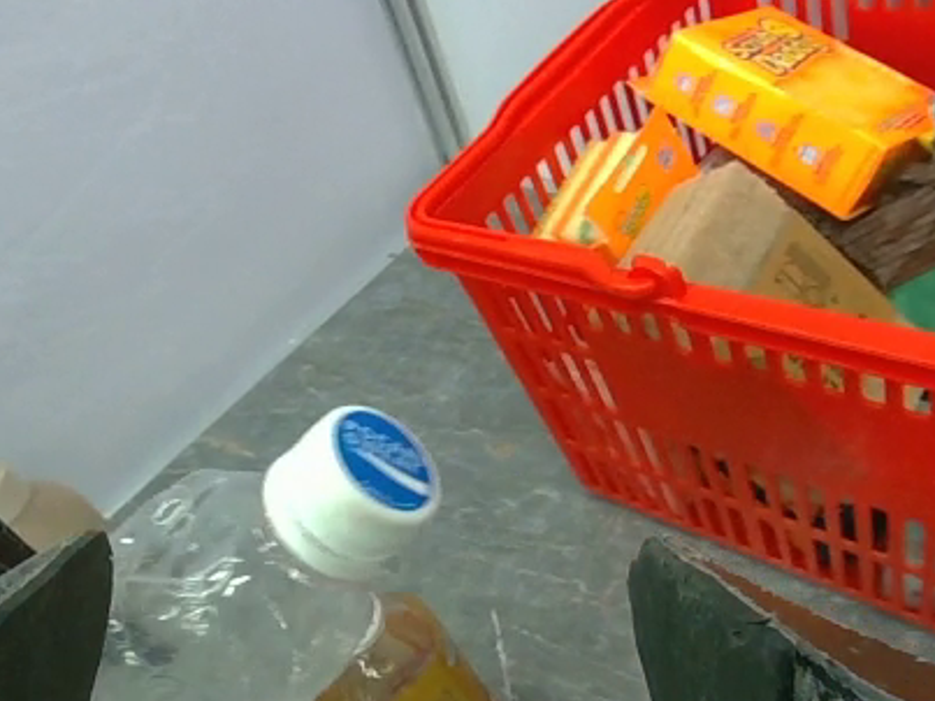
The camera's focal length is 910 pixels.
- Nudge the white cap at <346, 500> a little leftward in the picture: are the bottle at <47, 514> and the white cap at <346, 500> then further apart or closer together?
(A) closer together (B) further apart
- A
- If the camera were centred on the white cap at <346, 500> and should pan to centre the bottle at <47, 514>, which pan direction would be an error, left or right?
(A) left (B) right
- B
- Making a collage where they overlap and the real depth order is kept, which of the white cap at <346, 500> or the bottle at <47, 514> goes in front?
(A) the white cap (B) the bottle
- A
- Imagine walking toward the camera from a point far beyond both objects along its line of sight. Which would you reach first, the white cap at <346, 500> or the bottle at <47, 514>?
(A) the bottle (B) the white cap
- A
